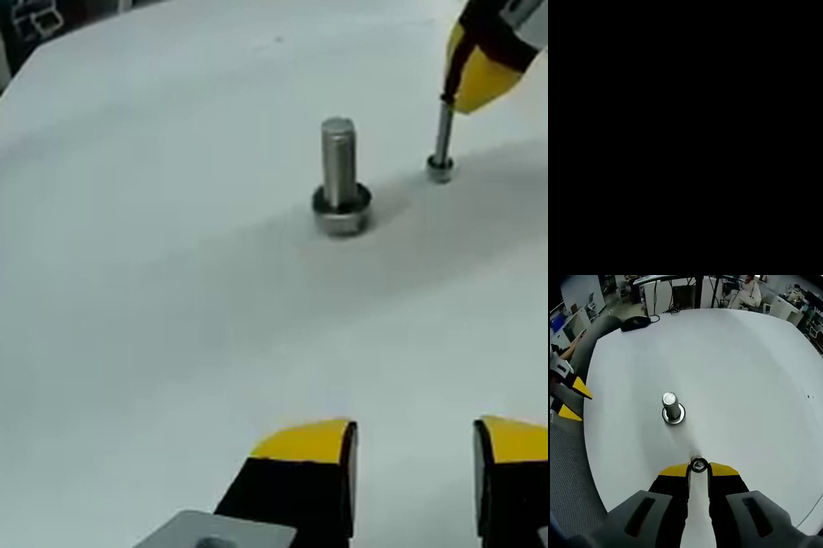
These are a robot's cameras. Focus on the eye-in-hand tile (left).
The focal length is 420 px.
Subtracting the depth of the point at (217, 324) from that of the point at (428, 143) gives 0.080 m.
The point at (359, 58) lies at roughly 0.441 m from the camera.
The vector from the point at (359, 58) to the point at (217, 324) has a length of 0.375 m.
